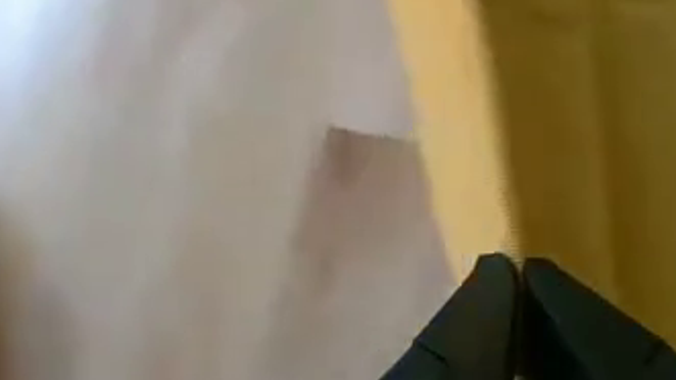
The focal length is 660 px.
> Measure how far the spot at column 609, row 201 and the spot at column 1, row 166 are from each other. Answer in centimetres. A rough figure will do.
21cm
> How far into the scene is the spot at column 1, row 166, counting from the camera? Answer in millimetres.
254mm
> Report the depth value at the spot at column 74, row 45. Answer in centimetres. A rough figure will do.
26cm
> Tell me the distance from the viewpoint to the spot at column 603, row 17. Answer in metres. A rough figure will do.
0.19m
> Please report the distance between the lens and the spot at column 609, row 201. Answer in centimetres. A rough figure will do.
18cm
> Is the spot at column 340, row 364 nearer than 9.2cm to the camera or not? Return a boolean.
false
